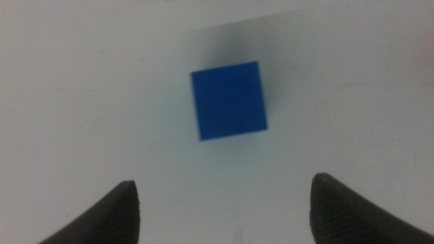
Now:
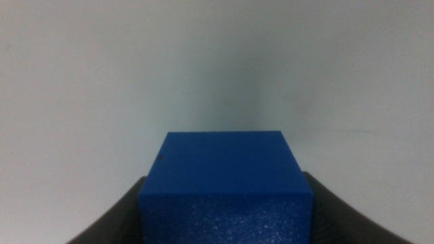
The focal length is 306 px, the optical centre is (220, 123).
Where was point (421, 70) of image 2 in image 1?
[382, 34]
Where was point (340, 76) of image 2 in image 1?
[331, 46]
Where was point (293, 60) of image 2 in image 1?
[299, 41]
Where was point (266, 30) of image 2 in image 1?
[279, 27]
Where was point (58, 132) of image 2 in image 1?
[169, 104]
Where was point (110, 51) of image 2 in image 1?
[195, 54]
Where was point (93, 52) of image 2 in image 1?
[186, 55]
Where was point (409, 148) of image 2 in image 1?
[393, 85]
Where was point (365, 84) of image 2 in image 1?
[348, 48]
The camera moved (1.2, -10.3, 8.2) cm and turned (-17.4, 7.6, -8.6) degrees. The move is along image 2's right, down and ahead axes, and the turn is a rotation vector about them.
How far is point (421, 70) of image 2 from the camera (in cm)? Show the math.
Match in image 1: (382, 34)
Lens distortion: small
With the camera's turn undone = (382, 34) rotated by (17.4, -7.6, 8.6) degrees = (369, -44)
Shift in y = -44 - 70 = -114 px
Pixels from centre = -44 - 123 = -167 px
Depth = (focal length * move down - pixels from centre * move ahead) / shift = (306 * (-10.3) - (-167) * 8.2) / (-114) = (-3151.8 - (-1369.4)) / (-114) = -1782.4 / (-114) = 15.6 cm
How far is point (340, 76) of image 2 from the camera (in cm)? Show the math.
Match in image 1: (331, 46)
Lens distortion: small
With the camera's turn undone = (331, 46) rotated by (17.4, -7.6, 8.6) degrees = (316, -41)
Shift in y = -41 - 76 = -117 px
Pixels from centre = -41 - 123 = -164 px
Depth = (focal length * move down - pixels from centre * move ahead) / shift = (306 * (-10.3) - (-164) * 8.2) / (-117) = (-3151.8 - (-1344.8)) / (-117) = -1807 / (-117) = 15.4 cm
